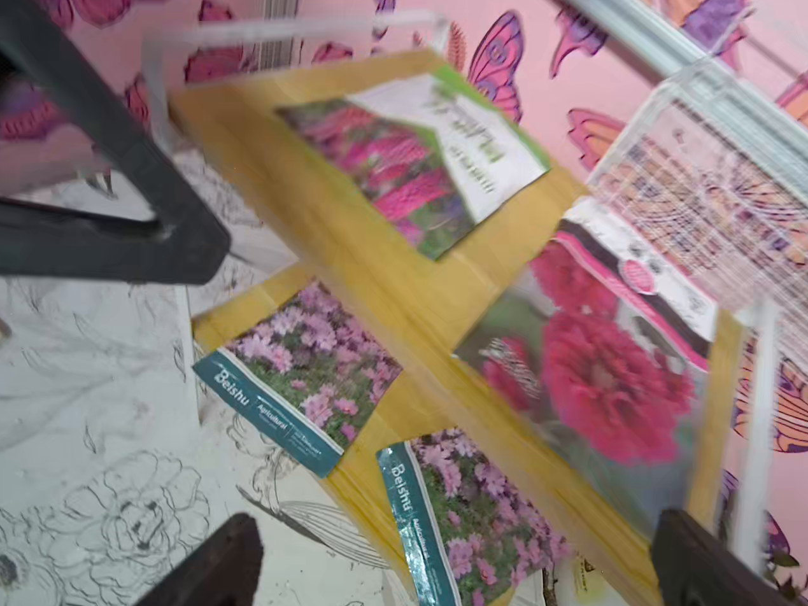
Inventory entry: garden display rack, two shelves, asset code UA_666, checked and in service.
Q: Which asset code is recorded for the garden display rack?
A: The recorded asset code is UA_666.
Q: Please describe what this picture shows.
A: The picture shows four flower seed packets lying on two wooden shelves, with a pink butterfly-patterned backdrop and a white surface bearing floral line drawings, while dark parts of a gripper appear at the edges.
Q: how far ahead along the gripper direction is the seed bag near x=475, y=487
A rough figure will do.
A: Approx. 16cm
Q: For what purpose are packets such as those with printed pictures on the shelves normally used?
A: Holding seeds for planting
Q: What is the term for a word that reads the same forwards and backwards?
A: Such a word is called a palindrome.
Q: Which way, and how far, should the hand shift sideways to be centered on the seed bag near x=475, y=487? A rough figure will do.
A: 1cm right
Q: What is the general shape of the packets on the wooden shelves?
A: Rectangular and flat
